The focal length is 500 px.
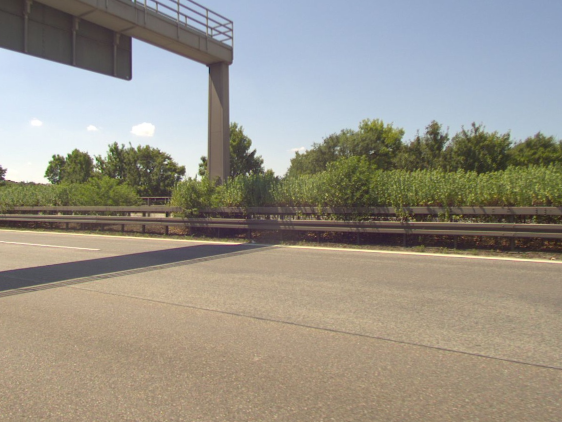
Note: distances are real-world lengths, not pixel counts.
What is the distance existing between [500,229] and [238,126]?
115ft

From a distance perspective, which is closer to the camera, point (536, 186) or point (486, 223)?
point (536, 186)

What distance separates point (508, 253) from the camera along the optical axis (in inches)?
498

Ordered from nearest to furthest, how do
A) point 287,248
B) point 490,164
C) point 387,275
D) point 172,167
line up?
1. point 387,275
2. point 287,248
3. point 490,164
4. point 172,167

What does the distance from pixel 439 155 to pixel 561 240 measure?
23.3 m

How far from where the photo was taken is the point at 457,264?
1099cm

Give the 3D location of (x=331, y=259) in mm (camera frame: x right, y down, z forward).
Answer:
(1159, 1100, 11990)

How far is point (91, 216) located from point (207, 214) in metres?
6.97

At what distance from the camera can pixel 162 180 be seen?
161 feet

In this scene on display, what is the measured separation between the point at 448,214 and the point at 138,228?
1300 centimetres

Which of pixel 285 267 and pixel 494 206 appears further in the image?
pixel 494 206

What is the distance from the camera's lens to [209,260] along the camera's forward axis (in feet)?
39.6

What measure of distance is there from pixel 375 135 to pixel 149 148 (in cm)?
2571

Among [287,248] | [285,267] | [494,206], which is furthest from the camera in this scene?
[287,248]

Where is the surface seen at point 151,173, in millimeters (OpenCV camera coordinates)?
(-13362, -3737, 49974)

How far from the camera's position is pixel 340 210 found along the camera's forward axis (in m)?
15.1

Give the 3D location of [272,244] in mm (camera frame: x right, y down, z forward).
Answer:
(-285, 1023, 15747)

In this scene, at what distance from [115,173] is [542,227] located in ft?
156

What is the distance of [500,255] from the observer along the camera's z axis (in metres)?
12.4

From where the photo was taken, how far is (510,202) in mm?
12885

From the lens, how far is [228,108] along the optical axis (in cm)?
1900

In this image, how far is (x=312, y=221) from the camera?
15.8m

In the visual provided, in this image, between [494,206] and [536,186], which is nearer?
[536,186]
